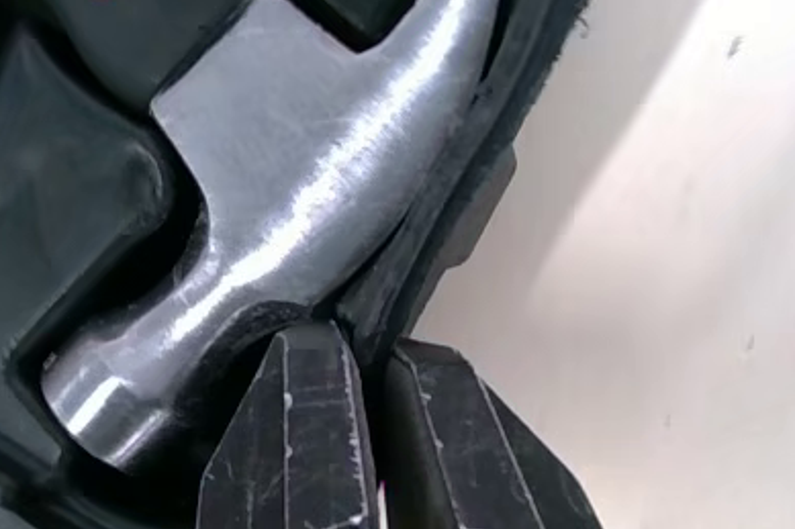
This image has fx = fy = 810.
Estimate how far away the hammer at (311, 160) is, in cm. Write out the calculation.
Actual size ≈ 3.4 cm
Opposite edges: (202, 56), (389, 233)
Apparent size = sqrt((389 - 202)^2 + (233 - 56)^2) = 257 px
Depth = focal length * actual size / apparent size = 810 * 3.4 / 257 = 10.7 cm
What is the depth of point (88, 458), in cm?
11.4
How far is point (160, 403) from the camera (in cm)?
11.0
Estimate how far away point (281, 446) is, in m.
0.073
